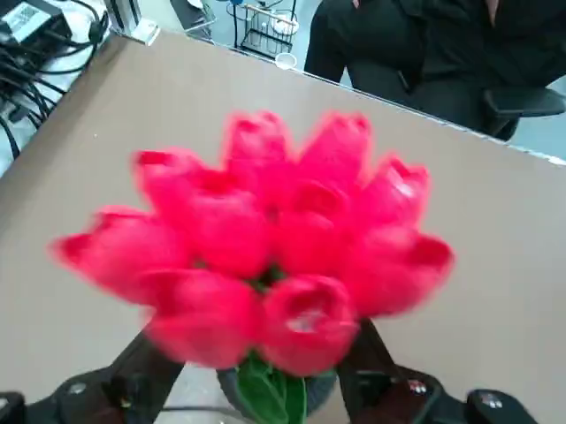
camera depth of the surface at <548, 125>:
1.41 m
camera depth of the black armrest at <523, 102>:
0.74 m
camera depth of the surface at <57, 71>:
0.53 m
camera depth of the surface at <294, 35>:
1.60 m
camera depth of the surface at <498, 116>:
0.72 m
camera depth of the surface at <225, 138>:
0.54 m
